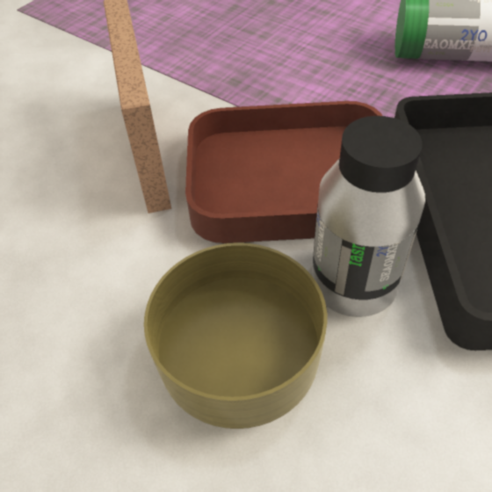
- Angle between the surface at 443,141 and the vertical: 90 deg
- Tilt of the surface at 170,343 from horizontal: 0 deg
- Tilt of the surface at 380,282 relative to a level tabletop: 90 deg
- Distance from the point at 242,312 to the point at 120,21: 18 cm
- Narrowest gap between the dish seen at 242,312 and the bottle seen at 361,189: 1 cm
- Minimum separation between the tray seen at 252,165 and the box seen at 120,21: 1 cm
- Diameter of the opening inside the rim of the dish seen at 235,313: 7 cm
